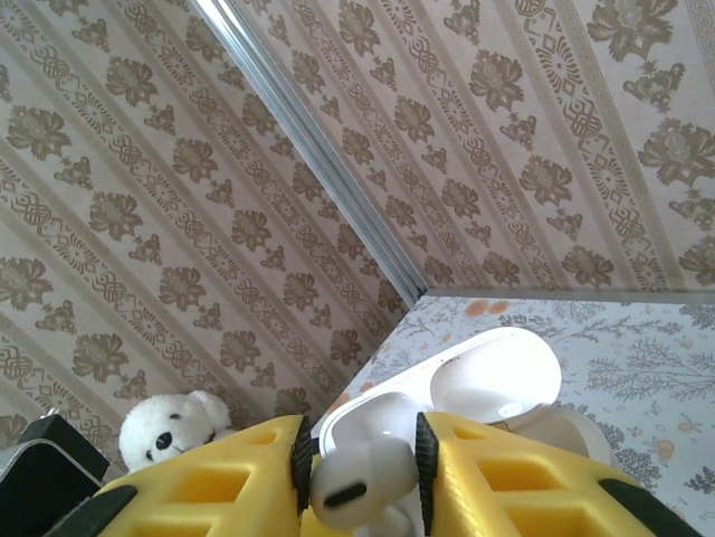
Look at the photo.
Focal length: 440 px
Comparing the surface at (577, 318) with the surface at (408, 235), the object at greater depth is the surface at (408, 235).
The white earbud located at (363, 483) sits 8.1 cm from the camera.
The distance between the lens and the surface at (622, 378) is 43.8 cm.
Taking depth into account, the surface at (84, 474) and the white earbud located at (363, 483) are 8.2 cm apart.
For the surface at (123, 121) versus the surface at (84, 474), the deeper object is the surface at (123, 121).
The depth at the surface at (445, 270) is 79.5 cm.
Relative to the camera, the surface at (83, 393) sits at a depth of 58.0 cm.
The distance separating the surface at (445, 270) and the surface at (123, 121) is roughly 56.4 cm.
